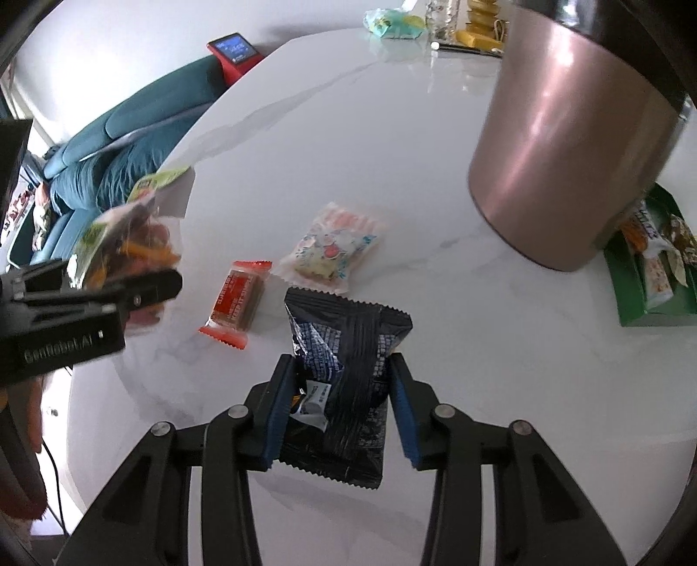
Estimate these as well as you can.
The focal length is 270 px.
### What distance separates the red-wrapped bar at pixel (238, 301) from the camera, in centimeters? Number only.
15.9

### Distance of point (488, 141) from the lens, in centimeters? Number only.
14.5

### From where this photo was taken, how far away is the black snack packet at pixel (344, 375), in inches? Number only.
4.0

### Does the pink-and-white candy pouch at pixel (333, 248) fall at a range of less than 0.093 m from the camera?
No

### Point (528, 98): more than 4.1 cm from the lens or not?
Yes

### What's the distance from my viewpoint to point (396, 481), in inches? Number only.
4.8

